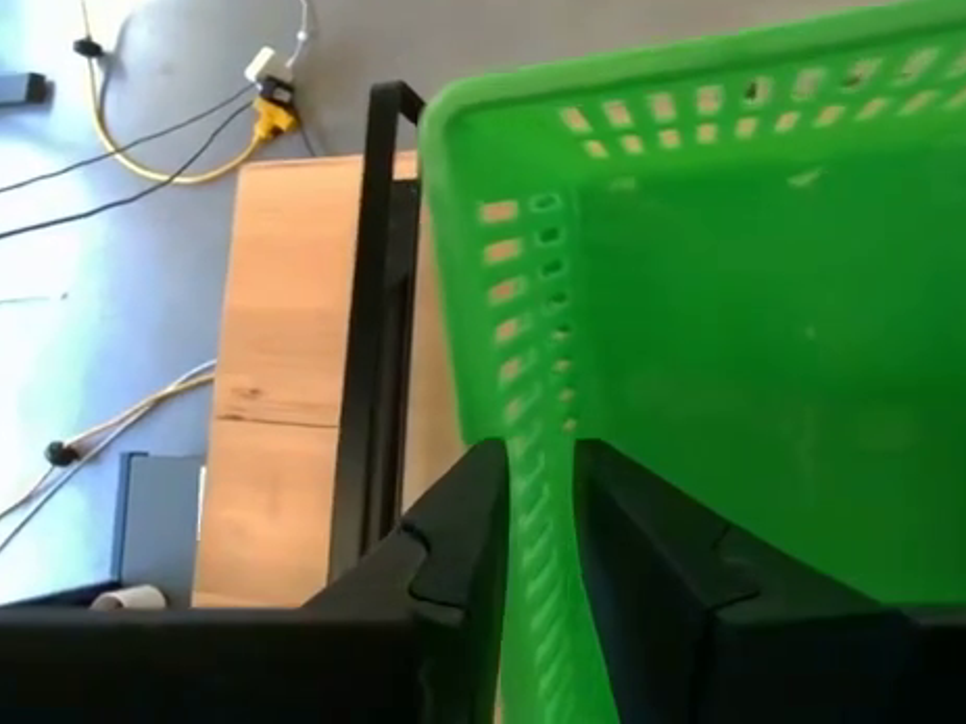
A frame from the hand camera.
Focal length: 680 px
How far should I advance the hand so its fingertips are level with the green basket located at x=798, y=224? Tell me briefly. Around 7 centimetres forward.
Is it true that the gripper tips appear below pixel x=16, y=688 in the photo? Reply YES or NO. NO.
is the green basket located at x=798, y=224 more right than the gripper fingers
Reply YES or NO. YES
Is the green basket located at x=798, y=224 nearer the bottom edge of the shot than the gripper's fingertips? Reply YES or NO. NO.
